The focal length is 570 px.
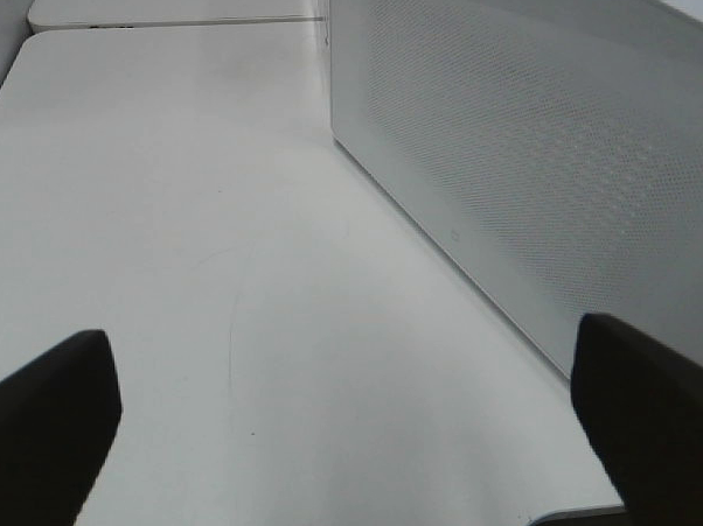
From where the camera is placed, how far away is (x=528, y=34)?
28.8cm

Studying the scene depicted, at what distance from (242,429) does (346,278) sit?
0.446ft

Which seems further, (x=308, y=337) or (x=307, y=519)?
(x=308, y=337)

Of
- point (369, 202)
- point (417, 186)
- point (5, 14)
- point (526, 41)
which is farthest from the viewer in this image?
point (5, 14)

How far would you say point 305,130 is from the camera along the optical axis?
55.7cm

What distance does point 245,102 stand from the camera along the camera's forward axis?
585 millimetres

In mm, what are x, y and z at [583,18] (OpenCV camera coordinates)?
(104, -110, 256)

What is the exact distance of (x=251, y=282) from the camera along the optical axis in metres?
0.443

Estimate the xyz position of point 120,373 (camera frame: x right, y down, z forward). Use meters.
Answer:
(-0.156, 0.075, 0.396)

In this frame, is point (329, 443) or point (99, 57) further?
point (99, 57)

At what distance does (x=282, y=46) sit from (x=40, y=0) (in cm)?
32.6

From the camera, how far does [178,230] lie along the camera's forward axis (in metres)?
0.476

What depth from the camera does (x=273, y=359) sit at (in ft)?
1.320

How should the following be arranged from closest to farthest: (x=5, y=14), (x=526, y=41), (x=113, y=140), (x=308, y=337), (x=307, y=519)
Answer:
(x=526, y=41) → (x=307, y=519) → (x=308, y=337) → (x=113, y=140) → (x=5, y=14)

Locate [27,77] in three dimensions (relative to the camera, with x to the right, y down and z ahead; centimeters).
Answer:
(-34.7, -19.9, 61.1)

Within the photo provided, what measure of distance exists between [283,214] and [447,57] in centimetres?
20.0

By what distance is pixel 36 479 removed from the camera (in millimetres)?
94

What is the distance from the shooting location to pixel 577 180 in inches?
11.88

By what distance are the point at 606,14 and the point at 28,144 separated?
511 millimetres

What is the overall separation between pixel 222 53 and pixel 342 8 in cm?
25.4

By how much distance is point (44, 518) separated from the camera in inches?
3.81

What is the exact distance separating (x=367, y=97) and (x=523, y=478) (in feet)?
0.963

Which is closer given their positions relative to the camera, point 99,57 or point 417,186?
point 417,186
